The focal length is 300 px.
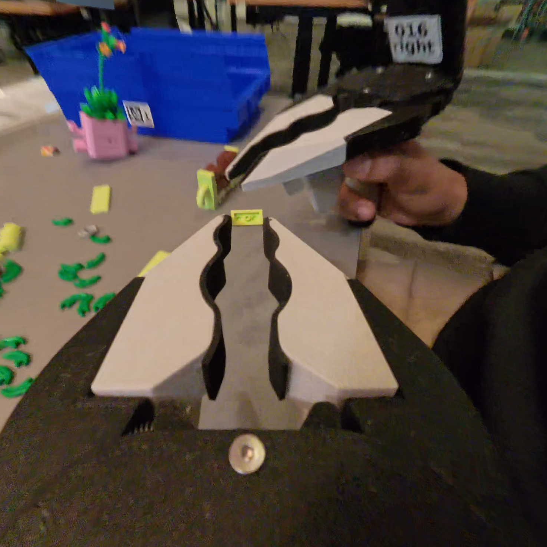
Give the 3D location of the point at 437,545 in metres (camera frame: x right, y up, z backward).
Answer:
(0.022, -0.037, -0.046)

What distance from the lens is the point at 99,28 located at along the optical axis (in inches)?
71.26

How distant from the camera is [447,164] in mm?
284

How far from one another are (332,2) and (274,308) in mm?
1549

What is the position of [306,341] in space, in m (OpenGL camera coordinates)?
(0.008, -0.017, -0.077)

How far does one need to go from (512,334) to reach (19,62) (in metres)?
5.111

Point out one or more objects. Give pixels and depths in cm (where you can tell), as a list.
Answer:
- blue bin [189, 83]: 34.7 cm
- brown build [218, 170]
- pink pot [104, 135]: 33.7 cm
- small lime plate [246, 217]: 15.0 cm
- grey table [146, 180]: 33.8 cm

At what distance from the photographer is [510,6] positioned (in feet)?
13.117

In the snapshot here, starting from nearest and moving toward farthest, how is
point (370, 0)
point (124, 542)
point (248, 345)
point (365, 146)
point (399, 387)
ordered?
1. point (124, 542)
2. point (399, 387)
3. point (365, 146)
4. point (248, 345)
5. point (370, 0)

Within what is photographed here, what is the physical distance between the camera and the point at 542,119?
235.5 cm

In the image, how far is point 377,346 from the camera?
0.077 metres

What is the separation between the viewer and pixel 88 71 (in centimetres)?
35.6

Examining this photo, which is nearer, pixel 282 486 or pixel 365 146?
pixel 282 486

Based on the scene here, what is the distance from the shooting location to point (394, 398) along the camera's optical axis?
6.7cm

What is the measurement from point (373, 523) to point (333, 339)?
0.121 feet

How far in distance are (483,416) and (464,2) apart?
0.233 meters

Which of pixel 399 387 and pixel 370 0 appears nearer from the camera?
pixel 399 387

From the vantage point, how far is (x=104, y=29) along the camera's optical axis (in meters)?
0.283
